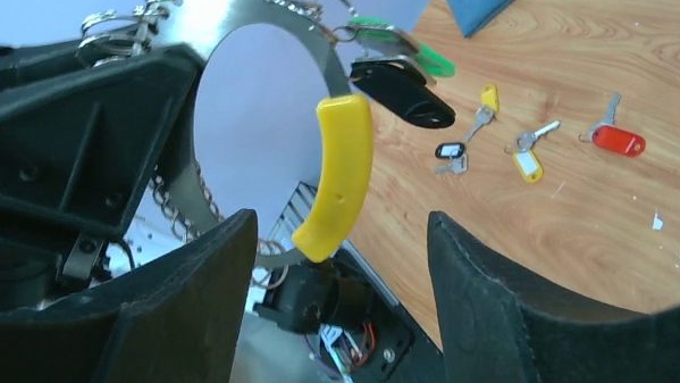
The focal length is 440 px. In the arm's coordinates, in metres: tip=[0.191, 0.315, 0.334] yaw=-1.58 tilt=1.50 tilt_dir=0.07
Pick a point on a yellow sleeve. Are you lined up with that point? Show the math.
Yellow sleeve: pixel (337, 167)
Going straight down, the gripper lands at: (663, 353)
Offset right in the image ≈ 0.008 m (measured parallel to the ground, though from here the point appears left of the landing spot)
Offset up in the image ≈ 0.014 m
Image right, in the arm's axes = (cos(yaw), sin(yaw)) = (cos(-1.58), sin(-1.58)) = (-0.009, -1.000)
Image up, in the arm's axes = (-sin(yaw), cos(yaw)) = (1.000, -0.009)
Move = offset right · image right + offset up · image up = 0.008 · (-0.009, -1.000) + 0.014 · (1.000, -0.009) = (0.014, -0.008) m
New position = tip + move = (0.191, 0.315) + (0.014, -0.008) = (0.205, 0.307) m
Distance to move = √(0.014² + (-0.008)²) = 0.016 m
Lined up (within 0.02 m)? 0.016 < 0.02, so yes
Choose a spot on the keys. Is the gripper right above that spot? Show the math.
Keys: pixel (527, 165)
Going straight down, the gripper lands at: (663, 353)
Offset right in the image ≈ -0.063 m
Offset up in the image ≈ 0.200 m
Image right, in the arm's axes = (cos(yaw), sin(yaw)) = (cos(-1.58), sin(-1.58)) = (-0.009, -1.000)
Image up, in the arm's axes = (-sin(yaw), cos(yaw)) = (1.000, -0.009)
Move = offset right · image right + offset up · image up = -0.063 · (-0.009, -1.000) + 0.200 · (1.000, -0.009) = (0.201, 0.061) m
New position = tip + move = (0.191, 0.315) + (0.201, 0.061) = (0.392, 0.376) m
Distance to move = √(0.201² + 0.061²) = 0.210 m
Lined up (within 0.02 m)? 0.210 ≥ 0.02, so no
